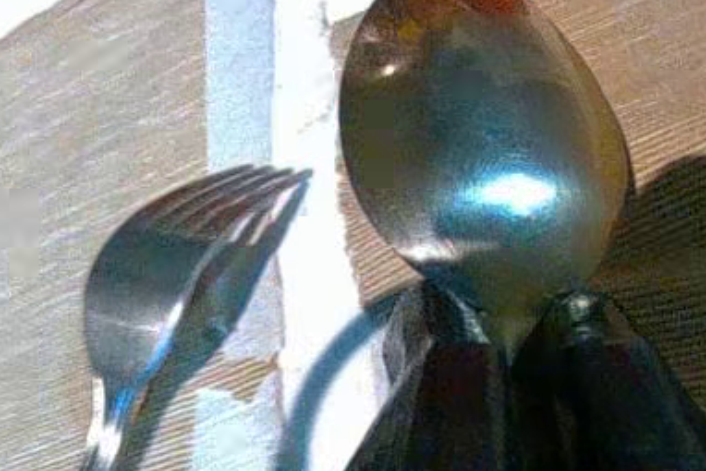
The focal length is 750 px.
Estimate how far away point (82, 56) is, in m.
0.221
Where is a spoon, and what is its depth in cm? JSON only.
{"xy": [483, 139], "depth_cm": 9.8}
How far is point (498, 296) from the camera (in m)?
0.101
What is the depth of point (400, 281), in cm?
12.6
